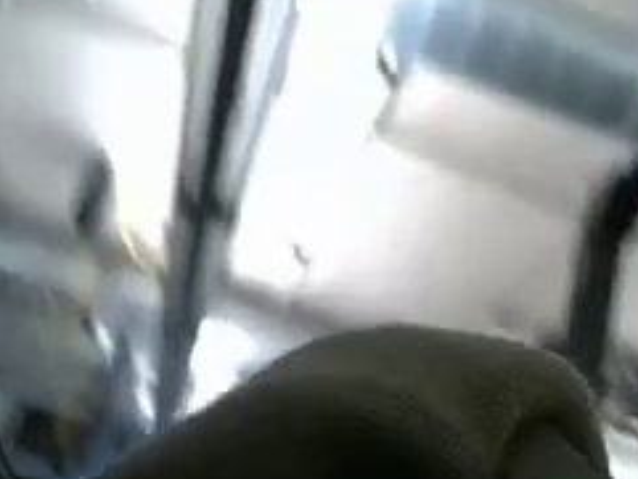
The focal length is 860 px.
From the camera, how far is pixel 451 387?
0.272 feet

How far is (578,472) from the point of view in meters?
0.08

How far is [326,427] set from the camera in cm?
7.9

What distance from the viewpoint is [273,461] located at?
0.08 metres

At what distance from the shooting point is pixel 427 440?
77 mm

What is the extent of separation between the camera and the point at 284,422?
8.1 cm

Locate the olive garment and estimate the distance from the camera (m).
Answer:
(403, 422), 0.078 m

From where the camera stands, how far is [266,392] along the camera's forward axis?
0.277 feet

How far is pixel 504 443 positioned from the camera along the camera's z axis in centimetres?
8.3
